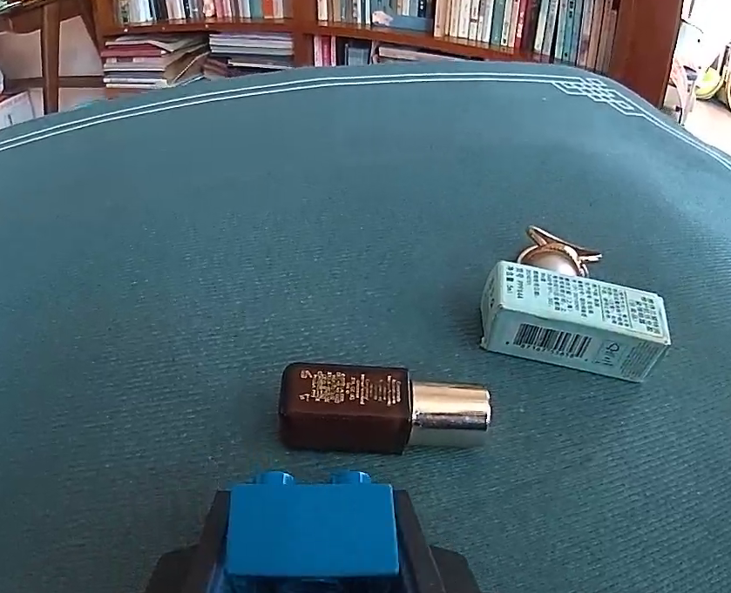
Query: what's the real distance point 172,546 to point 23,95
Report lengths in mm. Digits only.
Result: 2684
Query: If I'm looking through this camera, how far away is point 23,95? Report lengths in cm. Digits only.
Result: 204.6
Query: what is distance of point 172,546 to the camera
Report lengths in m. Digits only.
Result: 0.123
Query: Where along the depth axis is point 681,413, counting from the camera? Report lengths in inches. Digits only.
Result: 6.5
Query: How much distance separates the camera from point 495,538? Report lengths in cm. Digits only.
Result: 13.1
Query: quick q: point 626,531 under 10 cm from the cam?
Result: No.
